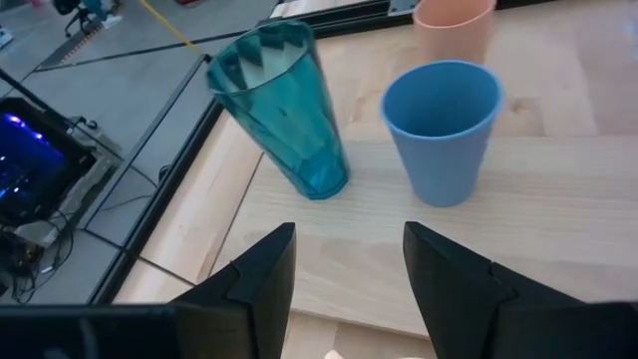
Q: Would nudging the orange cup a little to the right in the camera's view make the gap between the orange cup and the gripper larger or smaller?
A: larger
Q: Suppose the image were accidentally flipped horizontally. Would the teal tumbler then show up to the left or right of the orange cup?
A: right
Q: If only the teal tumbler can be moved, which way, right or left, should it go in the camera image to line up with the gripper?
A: right
